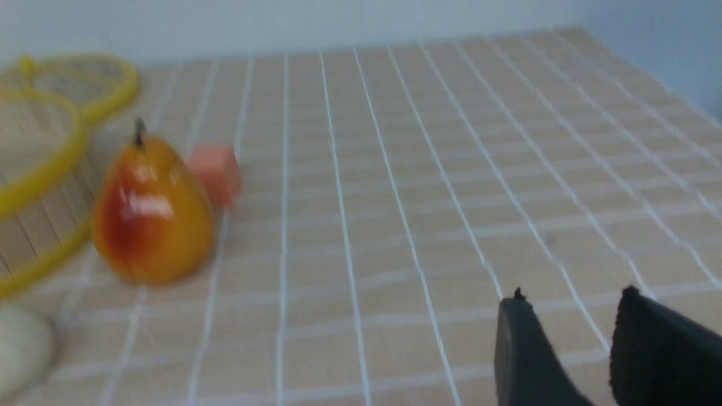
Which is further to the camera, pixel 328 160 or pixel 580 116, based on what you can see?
pixel 580 116

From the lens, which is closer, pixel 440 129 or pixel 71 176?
pixel 71 176

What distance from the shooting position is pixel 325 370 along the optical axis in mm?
294

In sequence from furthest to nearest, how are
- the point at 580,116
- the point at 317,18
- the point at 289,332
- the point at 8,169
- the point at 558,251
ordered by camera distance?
the point at 317,18, the point at 580,116, the point at 8,169, the point at 558,251, the point at 289,332

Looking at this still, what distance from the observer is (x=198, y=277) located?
1.197 feet

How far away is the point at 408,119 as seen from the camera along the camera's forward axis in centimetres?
54.1

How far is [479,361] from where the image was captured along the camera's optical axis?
0.29 meters

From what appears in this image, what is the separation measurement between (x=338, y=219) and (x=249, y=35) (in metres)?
0.40

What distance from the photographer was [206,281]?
36.0 centimetres

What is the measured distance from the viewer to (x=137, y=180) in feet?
1.06

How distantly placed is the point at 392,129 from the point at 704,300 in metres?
0.31

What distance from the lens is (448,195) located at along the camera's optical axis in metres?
0.42

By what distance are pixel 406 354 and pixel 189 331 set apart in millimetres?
138

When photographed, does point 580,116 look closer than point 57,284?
No

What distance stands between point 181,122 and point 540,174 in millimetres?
381

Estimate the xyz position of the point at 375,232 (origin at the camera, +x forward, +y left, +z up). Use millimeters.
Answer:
(392, -3, -15)

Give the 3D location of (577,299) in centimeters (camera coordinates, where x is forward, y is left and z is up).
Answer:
(32.5, -13.0, -5.5)

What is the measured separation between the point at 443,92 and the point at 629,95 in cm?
19.7

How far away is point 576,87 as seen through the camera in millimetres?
576

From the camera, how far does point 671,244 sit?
0.36m

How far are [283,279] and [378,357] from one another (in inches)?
3.77

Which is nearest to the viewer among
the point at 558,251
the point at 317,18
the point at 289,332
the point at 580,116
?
the point at 289,332

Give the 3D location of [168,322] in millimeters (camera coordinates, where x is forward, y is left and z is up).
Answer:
(333, 132, -71)
